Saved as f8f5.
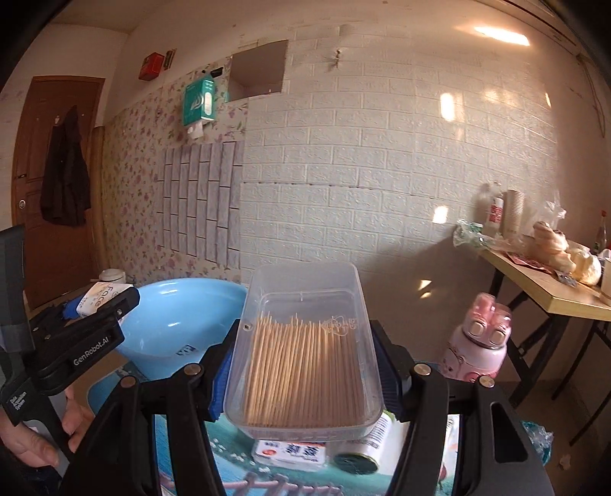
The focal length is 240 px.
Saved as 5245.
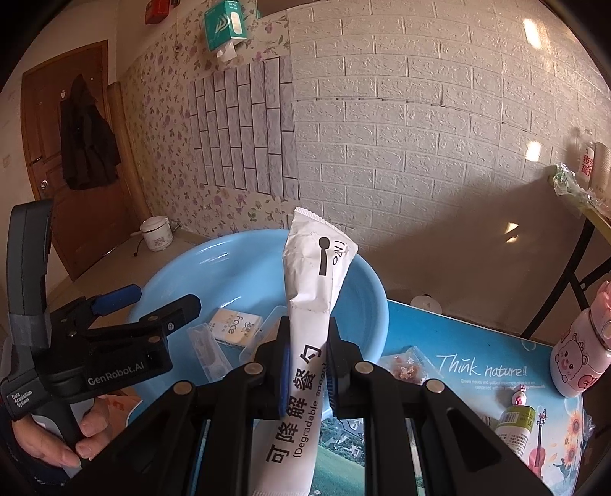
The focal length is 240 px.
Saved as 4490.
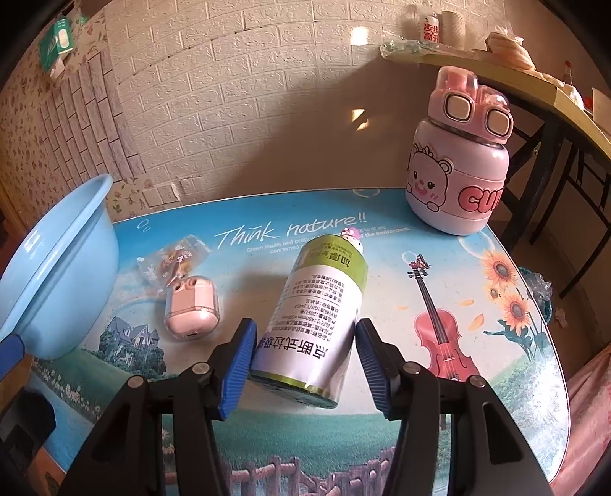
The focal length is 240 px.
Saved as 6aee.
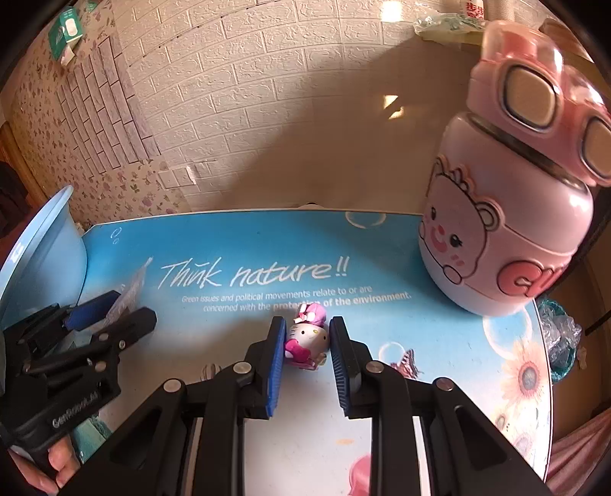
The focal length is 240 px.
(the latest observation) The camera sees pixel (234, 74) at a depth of 0.47m.
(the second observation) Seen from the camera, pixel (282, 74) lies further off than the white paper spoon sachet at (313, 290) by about 0.52m.
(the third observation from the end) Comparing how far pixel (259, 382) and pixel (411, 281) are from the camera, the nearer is pixel (259, 382).
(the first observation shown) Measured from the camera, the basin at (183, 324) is 0.40m away.
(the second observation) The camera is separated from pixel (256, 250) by 0.31m.
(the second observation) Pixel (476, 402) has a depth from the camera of 0.18m.
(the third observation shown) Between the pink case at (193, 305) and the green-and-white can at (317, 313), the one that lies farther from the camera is the pink case.
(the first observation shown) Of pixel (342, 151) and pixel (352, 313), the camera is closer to pixel (352, 313).
